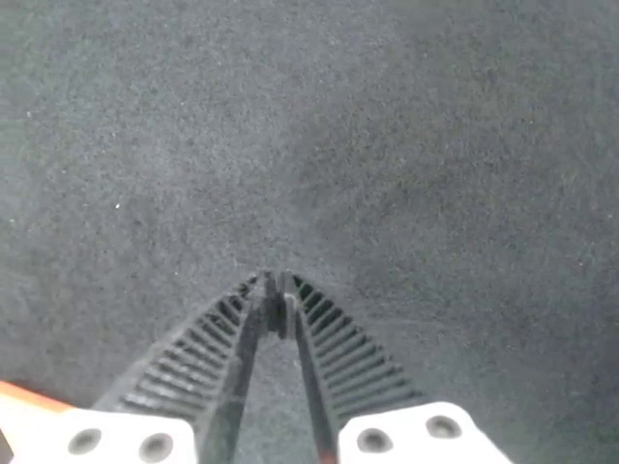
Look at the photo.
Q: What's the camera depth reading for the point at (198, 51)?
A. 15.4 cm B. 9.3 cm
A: A
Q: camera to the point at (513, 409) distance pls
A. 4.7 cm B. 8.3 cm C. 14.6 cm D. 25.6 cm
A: C
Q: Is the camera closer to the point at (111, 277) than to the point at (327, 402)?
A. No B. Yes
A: A
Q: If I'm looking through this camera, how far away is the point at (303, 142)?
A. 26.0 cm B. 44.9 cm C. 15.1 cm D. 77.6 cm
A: C
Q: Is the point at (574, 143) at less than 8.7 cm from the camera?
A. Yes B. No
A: B
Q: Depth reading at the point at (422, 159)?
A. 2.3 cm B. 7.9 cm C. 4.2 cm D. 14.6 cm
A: D
